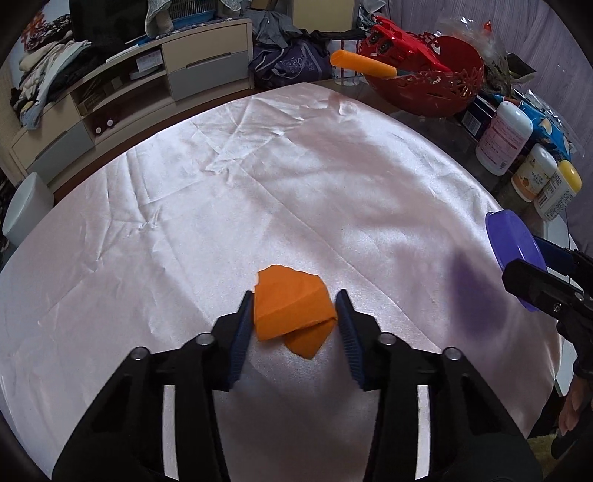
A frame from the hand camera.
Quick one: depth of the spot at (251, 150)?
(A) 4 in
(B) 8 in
B

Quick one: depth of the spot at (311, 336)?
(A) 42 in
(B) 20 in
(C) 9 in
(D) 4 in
D

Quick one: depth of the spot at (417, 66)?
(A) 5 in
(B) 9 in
B

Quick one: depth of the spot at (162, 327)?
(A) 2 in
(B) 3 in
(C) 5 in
C

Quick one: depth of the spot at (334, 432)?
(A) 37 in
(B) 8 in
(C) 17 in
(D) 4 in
D

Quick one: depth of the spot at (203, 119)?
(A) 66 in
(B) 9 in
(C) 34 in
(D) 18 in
B

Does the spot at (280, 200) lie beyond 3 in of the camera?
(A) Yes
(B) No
A

